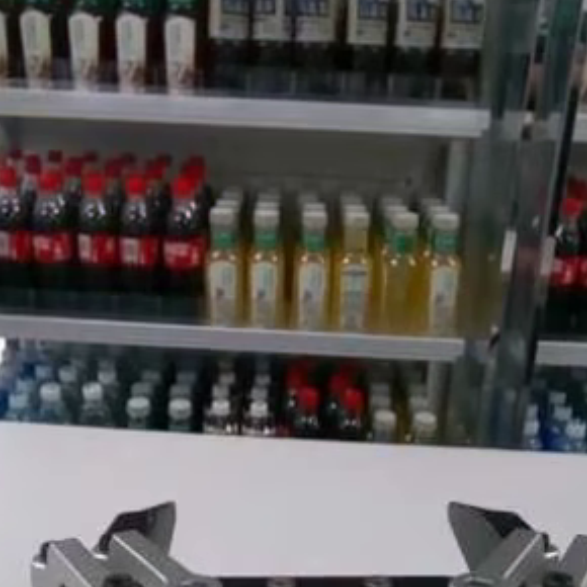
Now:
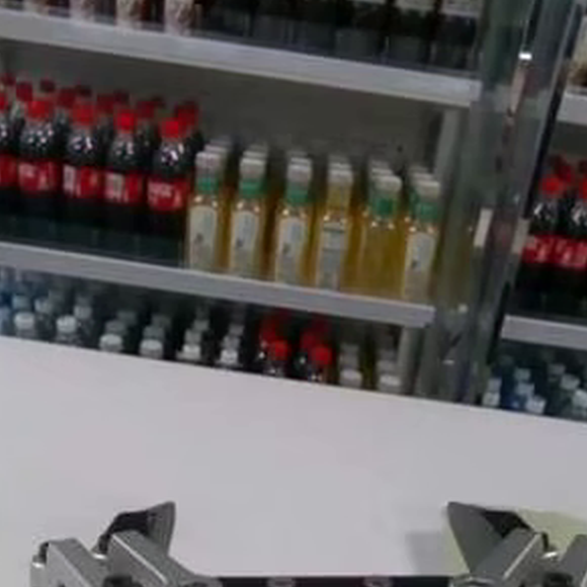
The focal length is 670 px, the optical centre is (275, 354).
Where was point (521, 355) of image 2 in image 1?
[553, 376]
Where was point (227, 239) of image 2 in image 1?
[248, 292]
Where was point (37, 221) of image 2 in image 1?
[56, 292]
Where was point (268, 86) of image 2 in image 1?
[272, 134]
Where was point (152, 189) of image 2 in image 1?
[168, 249]
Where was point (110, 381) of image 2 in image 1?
[154, 461]
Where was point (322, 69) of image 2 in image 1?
[328, 115]
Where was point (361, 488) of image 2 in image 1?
[432, 556]
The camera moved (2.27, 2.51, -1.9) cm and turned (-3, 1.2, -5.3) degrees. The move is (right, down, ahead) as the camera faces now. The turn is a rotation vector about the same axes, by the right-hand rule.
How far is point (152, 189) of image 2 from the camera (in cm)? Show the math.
In image 1: (168, 249)
Lens distortion: small
Without the rotation = (168, 249) rotated by (3, -1.2, 5.3) degrees = (164, 202)
Disparity in y = 202 - 189 = 13 px
Pixels from centre = 202 - 354 = -152 px
Depth = (focal length * move down - pixels from centre * move ahead) / disparity = (670 * 2.51 - (-152) * (-1.9)) / 13 = (1681.7 - 288.8) / 13 = 1392.9 / 13 = 107.1 cm
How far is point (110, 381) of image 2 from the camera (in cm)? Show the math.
In image 1: (154, 461)
Lens distortion: small
Without the rotation = (154, 461) rotated by (3, -1.2, 5.3) degrees = (133, 413)
Disparity in y = 413 - 381 = 32 px
Pixels from centre = 413 - 354 = 59 px
Depth = (focal length * move down - pixels from centre * move ahead) / disparity = (670 * 2.51 - 59 * (-1.9)) / 32 = (1681.7 - (-112.1)) / 32 = 1793.8 / 32 = 56.1 cm
